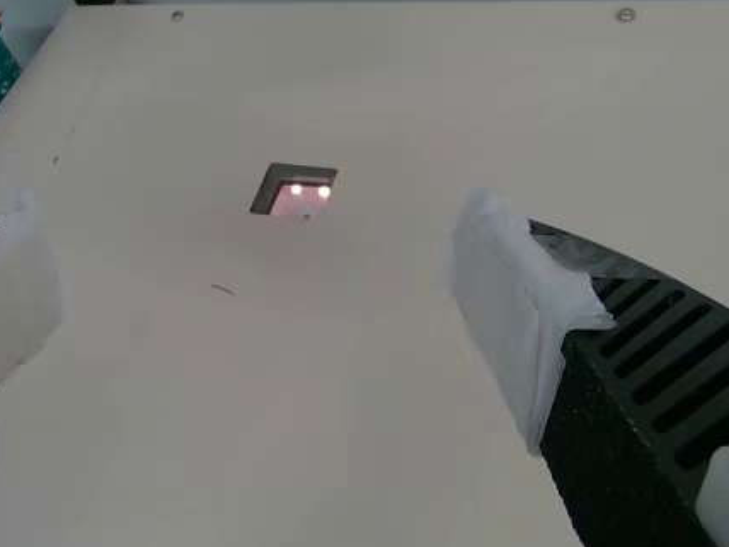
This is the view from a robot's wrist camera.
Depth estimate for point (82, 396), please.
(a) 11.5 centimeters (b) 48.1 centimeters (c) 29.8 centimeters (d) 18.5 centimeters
(b) 48.1 centimeters
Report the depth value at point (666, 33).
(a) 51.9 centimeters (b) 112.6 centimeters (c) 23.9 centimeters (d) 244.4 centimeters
(a) 51.9 centimeters
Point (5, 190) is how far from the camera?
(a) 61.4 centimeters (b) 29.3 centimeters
(a) 61.4 centimeters
